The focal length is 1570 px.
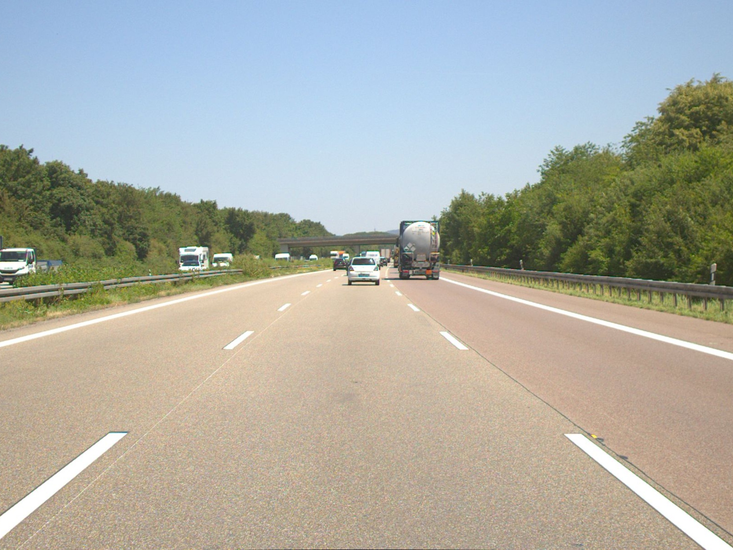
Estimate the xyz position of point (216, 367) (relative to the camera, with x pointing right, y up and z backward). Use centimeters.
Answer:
(-196, -120, -2042)

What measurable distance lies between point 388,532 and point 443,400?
25.7ft

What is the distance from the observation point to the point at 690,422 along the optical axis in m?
14.2

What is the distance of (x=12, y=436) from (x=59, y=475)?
252cm

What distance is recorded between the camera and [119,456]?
11709mm

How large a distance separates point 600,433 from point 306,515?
4.79m

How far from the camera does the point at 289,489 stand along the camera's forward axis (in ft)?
33.1

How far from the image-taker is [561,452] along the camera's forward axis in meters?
12.1

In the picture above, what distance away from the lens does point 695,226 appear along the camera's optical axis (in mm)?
69305

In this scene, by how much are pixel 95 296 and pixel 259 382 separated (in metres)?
28.4

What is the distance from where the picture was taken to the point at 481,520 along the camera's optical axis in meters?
9.03

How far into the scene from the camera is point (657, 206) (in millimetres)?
79603

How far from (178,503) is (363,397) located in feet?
23.6

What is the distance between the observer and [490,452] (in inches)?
475

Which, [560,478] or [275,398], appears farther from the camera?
[275,398]

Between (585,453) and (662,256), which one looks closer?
(585,453)

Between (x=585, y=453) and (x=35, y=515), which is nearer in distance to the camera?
(x=35, y=515)

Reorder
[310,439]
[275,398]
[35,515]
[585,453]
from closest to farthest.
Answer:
1. [35,515]
2. [585,453]
3. [310,439]
4. [275,398]

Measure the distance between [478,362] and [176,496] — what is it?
12426mm

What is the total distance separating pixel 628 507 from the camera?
9.48 metres

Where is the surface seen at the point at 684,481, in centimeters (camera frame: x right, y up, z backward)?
(213, -137, -1053)

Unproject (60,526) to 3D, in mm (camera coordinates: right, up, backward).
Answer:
(-1698, -1385, -8710)

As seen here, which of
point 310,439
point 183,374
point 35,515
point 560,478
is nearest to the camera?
point 35,515
